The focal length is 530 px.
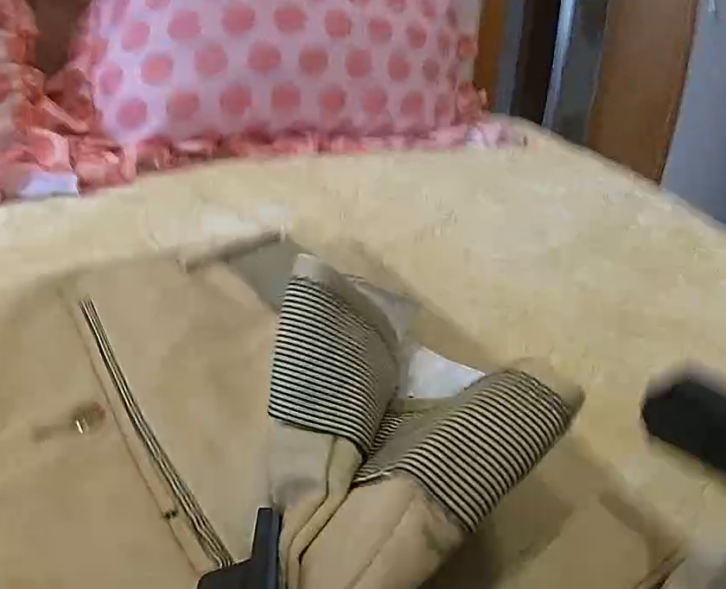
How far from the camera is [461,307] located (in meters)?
0.25

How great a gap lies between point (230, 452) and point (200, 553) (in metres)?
0.03

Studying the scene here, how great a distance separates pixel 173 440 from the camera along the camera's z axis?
140mm

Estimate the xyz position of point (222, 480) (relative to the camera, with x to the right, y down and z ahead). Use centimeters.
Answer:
(-3.7, 4.9, 13.1)

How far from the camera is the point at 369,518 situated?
8.7 centimetres

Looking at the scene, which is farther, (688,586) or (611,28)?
(611,28)

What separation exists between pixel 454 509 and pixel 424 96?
501 millimetres

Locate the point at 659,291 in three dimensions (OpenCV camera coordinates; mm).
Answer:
(194, -10, 312)

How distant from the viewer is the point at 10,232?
294 mm

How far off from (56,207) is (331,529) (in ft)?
1.08

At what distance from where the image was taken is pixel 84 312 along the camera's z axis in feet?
0.61

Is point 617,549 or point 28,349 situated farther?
point 28,349

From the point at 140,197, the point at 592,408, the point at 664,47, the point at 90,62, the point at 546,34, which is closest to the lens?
the point at 592,408

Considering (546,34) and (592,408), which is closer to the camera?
(592,408)

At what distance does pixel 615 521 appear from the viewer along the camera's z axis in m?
0.13

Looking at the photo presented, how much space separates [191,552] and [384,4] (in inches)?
19.84

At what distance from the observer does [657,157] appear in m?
1.50

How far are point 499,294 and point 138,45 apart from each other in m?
0.36

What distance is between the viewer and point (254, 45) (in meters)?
0.42

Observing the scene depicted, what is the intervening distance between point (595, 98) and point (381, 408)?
1781 millimetres

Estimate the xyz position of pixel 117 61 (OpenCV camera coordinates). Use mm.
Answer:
(-204, -215, 403)

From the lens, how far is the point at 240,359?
0.569 ft

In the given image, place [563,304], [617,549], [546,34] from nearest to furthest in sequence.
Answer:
[617,549] → [563,304] → [546,34]
